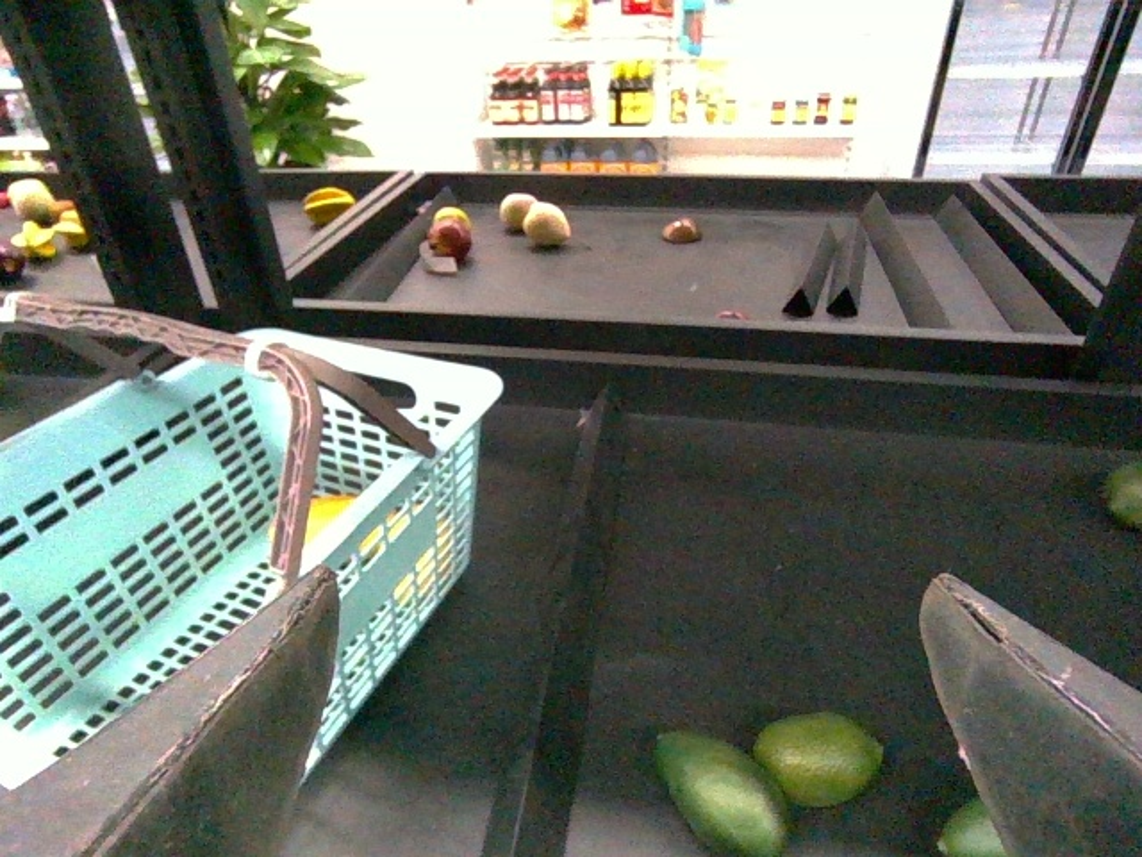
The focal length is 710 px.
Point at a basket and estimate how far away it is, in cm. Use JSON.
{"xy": [140, 499], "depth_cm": 56.4}
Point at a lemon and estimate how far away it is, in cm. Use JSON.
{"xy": [823, 759], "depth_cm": 45.3}
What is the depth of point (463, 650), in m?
0.571
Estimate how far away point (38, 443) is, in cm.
49.1
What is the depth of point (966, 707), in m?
0.089
